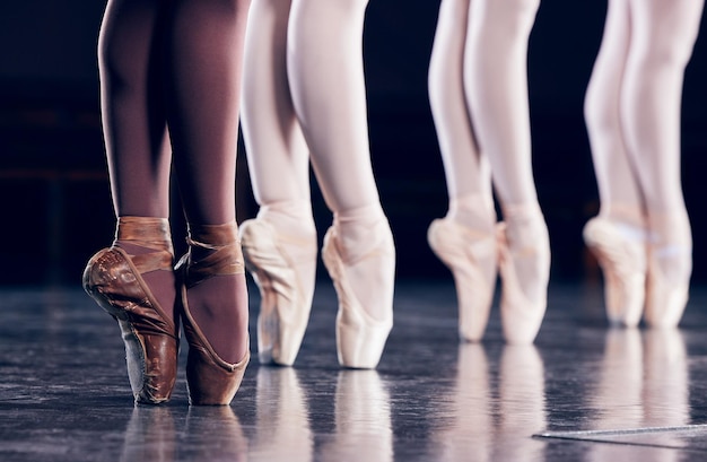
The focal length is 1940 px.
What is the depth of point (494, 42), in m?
3.286
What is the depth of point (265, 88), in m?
2.797
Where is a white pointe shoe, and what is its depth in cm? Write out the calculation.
Location: (276, 294)
Opposite edges: (259, 219), (290, 365)
Size in the image = sqrt((290 - 259)**2 + (365 - 219)**2) = 149 px
True size ~ 21.0 cm
Distance = focal length * true size / size in the image = 1940 * 21.0 / 149 = 273.4 cm
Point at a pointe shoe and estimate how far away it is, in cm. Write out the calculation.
Location: (138, 305)
Opposite edges: (122, 217), (156, 402)
Size in the image = sqrt((156 - 122)**2 + (402 - 217)**2) = 188 px
True size ~ 21.0 cm
Distance = focal length * true size / size in the image = 1940 * 21.0 / 188 = 216.7 cm
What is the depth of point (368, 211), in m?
2.722
